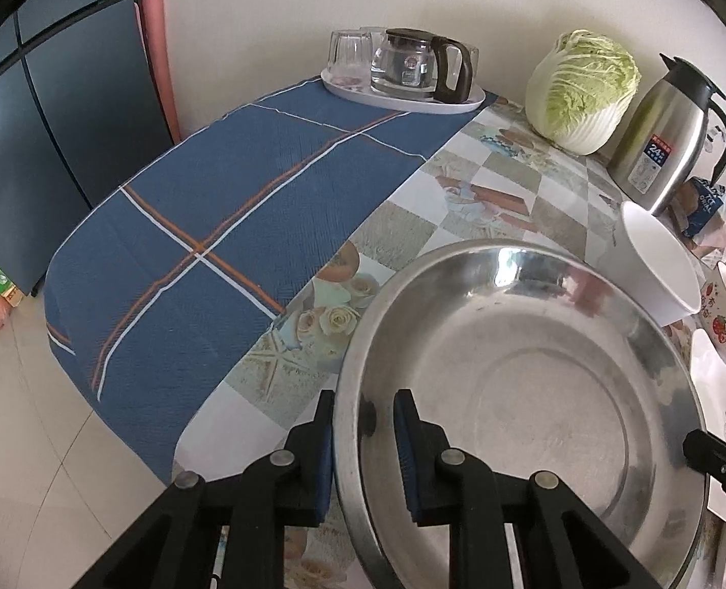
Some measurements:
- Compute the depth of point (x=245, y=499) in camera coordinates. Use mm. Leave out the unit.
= 57
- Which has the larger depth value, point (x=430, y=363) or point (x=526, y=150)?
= point (x=526, y=150)
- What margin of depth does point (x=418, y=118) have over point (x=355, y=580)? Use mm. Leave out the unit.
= 251
